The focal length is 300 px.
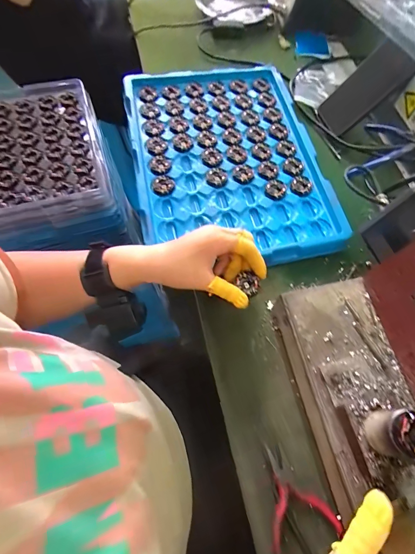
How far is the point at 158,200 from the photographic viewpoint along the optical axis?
0.443 m

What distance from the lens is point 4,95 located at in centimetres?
58.3

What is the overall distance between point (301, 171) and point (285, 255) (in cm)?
14.9

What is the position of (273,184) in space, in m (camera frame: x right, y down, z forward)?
(0.098, -0.134, 0.447)

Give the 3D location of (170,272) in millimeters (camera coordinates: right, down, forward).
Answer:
(-40, -4, 336)

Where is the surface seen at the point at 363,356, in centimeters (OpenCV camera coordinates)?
(16.6, 8.5, 30.9)

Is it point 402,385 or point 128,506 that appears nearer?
point 128,506

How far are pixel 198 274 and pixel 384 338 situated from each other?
21.5 cm

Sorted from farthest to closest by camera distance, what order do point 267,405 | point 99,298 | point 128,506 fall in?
point 99,298 > point 267,405 > point 128,506

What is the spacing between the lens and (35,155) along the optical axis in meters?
0.522

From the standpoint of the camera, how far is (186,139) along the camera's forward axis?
1.606 feet

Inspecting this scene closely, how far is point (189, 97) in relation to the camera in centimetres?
53.0

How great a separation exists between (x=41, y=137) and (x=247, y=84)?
1.217 ft

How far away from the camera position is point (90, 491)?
21.7 centimetres

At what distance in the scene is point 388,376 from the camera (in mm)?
300

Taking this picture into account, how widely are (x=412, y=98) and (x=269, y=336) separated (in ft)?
1.408

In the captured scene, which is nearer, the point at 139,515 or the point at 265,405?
the point at 139,515

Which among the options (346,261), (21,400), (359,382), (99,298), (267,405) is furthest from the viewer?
(346,261)

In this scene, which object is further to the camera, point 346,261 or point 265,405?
point 346,261

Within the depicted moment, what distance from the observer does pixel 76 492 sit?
20.9 cm

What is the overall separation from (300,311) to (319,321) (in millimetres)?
24

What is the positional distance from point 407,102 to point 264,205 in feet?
0.934

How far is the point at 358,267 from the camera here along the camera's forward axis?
0.411m
